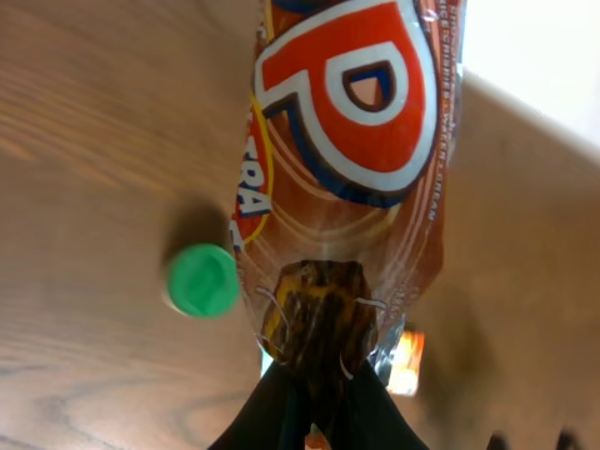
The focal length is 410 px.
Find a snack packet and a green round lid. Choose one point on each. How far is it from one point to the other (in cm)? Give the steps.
Snack packet: at (336, 225), depth ≈ 7.7 cm
Green round lid: at (203, 276), depth ≈ 36.9 cm
Difference across the image ≈ 11.4 cm
Depth difference = 36.9 - 7.7 = 29.2 cm
Straight-line distance = √(difference across the image² + depth difference²) = √(11.4² + 29.2²) = 31.3 cm
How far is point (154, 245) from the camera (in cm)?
43.0
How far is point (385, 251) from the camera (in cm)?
7.9
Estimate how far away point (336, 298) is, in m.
0.076
